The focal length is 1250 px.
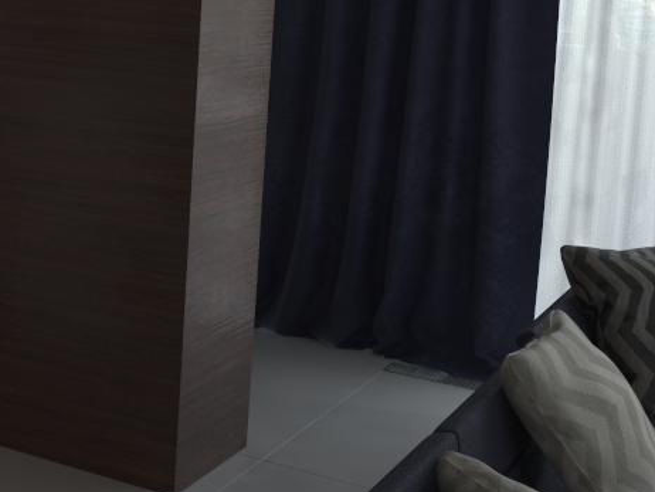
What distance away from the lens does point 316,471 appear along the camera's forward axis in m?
3.84

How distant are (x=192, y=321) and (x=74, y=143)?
60 centimetres

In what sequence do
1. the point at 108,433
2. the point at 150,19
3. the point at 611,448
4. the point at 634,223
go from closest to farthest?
the point at 611,448
the point at 150,19
the point at 108,433
the point at 634,223

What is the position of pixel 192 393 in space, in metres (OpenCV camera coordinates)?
(-0.38, 0.41, 3.56)

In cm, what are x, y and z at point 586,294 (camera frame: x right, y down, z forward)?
(71, 13, 364)

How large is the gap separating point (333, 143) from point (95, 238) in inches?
64.5

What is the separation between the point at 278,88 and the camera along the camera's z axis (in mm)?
4977

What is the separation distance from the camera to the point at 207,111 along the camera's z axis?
11.1ft

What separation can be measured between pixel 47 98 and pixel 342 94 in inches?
65.7

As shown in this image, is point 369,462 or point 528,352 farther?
point 369,462

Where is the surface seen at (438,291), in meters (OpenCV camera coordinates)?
(0.42, 0.17, 4.91)

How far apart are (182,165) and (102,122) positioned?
276 millimetres

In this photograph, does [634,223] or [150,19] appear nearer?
[150,19]

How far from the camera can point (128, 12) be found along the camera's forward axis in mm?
3350

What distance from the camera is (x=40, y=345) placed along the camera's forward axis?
3.66 metres

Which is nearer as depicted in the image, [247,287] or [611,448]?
[611,448]

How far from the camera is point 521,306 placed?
4.81m

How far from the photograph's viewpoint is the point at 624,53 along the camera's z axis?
4575mm

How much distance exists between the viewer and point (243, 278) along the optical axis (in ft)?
12.3

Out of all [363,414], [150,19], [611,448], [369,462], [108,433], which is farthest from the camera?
[363,414]

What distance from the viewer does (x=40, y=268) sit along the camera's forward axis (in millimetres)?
3611

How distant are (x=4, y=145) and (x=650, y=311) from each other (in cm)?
188

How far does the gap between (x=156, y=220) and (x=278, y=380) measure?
1334mm
